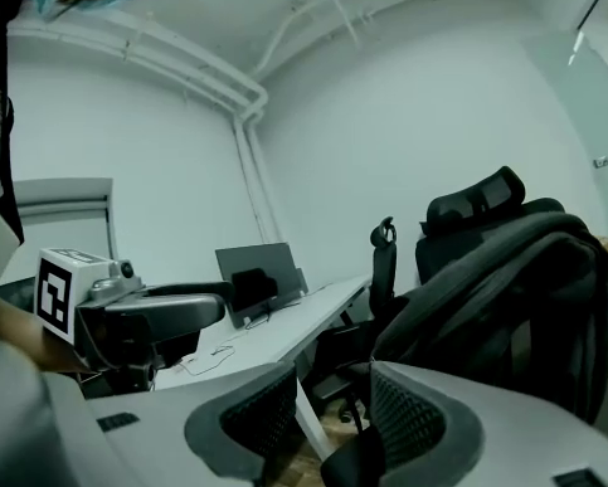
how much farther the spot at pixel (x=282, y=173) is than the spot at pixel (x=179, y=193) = 78 centimeters
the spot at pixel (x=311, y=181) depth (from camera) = 187 centimeters
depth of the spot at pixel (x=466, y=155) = 122 centimeters
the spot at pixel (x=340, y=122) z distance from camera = 174 centimeters
